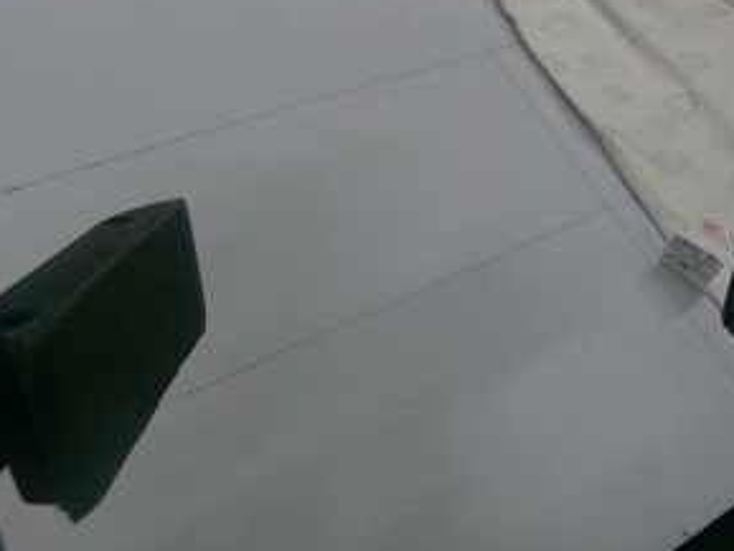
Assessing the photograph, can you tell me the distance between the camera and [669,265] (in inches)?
7.71

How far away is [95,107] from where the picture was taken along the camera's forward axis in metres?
0.218

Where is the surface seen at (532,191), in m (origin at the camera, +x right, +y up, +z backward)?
(0.065, 0.033, -0.211)

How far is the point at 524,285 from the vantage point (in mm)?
192

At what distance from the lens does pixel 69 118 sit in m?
0.216

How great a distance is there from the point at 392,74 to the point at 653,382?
0.525ft

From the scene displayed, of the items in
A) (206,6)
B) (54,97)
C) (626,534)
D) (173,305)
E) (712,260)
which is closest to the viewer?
(173,305)

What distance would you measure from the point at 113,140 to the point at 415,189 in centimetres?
11.2

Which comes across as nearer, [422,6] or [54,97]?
[54,97]

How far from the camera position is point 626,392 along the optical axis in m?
0.176

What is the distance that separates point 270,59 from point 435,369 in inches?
5.80

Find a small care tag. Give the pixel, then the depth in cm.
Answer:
(689,265), 18.7 cm

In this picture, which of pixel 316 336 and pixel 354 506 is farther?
pixel 316 336

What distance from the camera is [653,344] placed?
18.4 centimetres

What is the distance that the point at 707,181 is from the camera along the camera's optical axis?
0.214m

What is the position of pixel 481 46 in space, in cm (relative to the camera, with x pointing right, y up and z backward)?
(5.2, 10.4, -24.5)

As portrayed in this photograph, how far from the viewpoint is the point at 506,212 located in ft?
0.675

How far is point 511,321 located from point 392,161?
0.254ft
